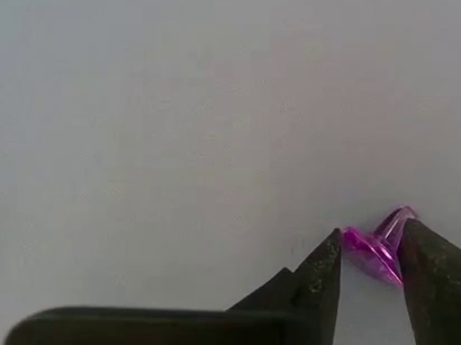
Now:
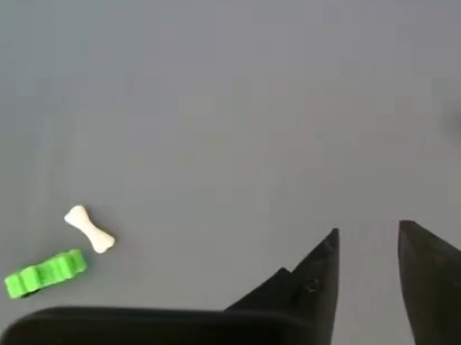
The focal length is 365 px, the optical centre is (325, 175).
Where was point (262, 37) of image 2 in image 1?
[307, 110]
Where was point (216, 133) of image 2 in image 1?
[226, 287]
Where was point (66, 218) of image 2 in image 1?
out of view
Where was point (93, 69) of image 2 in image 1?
[16, 174]
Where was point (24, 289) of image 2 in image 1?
out of view
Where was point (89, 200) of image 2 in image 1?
out of view
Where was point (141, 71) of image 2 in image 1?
[96, 176]
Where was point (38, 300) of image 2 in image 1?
out of view
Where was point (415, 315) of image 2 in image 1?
on the gripper
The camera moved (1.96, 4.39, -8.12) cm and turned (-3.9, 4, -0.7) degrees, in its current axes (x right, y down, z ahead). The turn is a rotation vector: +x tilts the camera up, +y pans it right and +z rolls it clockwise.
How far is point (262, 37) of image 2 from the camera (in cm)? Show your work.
In image 1: (307, 110)
Lens distortion: small
Corrected for the turn = (307, 110) rotated by (3.9, -4, 0.7) degrees = (282, 83)
Shift in y = 83 − 37 = 46 px
Pixels from centre = 83 − 175 = -92 px
Depth = (focal length × move down − pixels from centre × move ahead) ÷ shift = (365 × 4.39 − (-92) × (-8.12)) ÷ 46 = (1602.35 − 747.04) ÷ 46 = 855.31 ÷ 46 = 18.6 cm
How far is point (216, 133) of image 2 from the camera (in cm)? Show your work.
In image 1: (226, 287)
Lens distortion: small
Corrected for the turn = (226, 287) rotated by (3.9, -4, 0.7) degrees = (199, 261)
Shift in y = 261 − 133 = 128 px
Pixels from centre = 261 − 175 = 86 px
Depth = (focal length × move down − pixels from centre × move ahead) ÷ shift = (365 × 4.39 − 86 × (-8.12)) ÷ 128 = (1602.35 − (-698.32)) ÷ 128 = 2300.67 ÷ 128 = 18.0 cm
